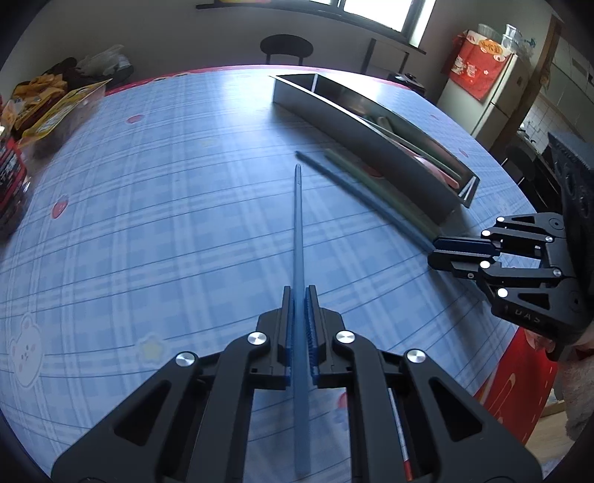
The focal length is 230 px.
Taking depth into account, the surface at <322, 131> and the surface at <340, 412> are 0.269 m apart.
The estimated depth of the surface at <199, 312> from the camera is 0.116 m.
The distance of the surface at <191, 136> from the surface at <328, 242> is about 0.179 m.
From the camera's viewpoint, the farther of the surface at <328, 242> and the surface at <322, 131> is the surface at <322, 131>.
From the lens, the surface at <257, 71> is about 0.375 m away.
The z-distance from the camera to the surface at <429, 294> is 0.149 m.
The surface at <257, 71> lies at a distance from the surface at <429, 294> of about 0.483 m.
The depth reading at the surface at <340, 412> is 0.097 m.
